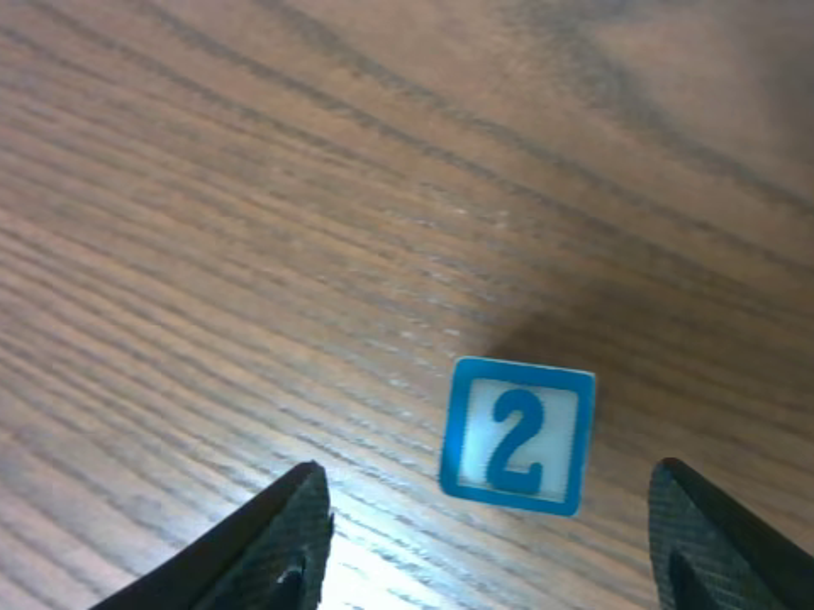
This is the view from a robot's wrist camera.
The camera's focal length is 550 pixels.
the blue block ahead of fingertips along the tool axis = 1.9cm
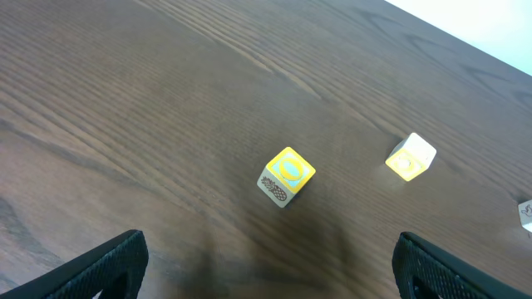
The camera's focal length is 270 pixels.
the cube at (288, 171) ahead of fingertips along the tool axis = 9.9cm
